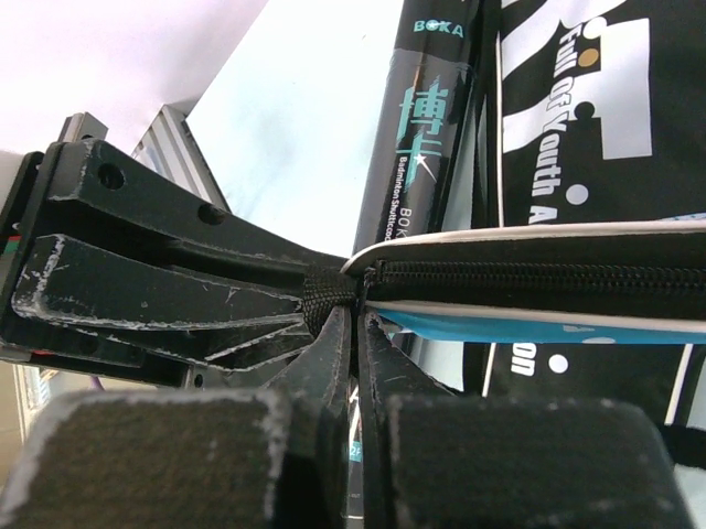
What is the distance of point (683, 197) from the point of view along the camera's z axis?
0.775 feet

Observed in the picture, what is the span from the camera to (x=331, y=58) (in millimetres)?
448

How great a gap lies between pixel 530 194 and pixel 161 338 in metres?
0.234

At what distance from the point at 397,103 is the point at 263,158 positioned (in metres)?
0.220

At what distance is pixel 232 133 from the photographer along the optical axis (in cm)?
52.6

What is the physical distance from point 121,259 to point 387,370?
8.7 cm

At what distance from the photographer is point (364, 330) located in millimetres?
118

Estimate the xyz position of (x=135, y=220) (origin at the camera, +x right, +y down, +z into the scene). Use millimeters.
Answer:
(-67, -14, 130)

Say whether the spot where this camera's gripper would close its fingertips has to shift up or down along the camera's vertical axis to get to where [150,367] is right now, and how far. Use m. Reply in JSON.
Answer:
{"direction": "down", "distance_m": 0.022}

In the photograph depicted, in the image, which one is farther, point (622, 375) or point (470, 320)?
point (622, 375)

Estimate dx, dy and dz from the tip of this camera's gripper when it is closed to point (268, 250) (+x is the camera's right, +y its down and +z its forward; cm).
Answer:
(-3.1, -2.3, 0.6)

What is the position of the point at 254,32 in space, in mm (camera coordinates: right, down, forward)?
(-129, -292, 533)

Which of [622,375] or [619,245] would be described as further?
[622,375]

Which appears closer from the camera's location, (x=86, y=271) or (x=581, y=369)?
(x=86, y=271)

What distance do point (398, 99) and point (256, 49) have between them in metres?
0.301

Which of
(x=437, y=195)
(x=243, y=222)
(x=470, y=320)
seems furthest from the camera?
(x=437, y=195)

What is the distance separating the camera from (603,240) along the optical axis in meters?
0.110

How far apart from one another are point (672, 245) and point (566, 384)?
0.555 feet

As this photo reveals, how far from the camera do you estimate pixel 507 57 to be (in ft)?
1.047

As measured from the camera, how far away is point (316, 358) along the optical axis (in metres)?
0.097

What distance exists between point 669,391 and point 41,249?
283 millimetres

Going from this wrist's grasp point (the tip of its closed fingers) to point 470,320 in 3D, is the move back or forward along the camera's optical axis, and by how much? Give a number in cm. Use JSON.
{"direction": "back", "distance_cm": 2.1}

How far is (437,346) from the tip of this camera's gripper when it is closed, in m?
0.197

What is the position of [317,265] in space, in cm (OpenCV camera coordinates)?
(-1.5, -0.1, 15.9)

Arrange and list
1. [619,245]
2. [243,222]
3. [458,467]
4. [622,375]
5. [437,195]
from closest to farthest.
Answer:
[458,467]
[619,245]
[243,222]
[622,375]
[437,195]

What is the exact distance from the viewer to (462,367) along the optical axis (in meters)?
0.310

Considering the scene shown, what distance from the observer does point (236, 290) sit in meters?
0.146
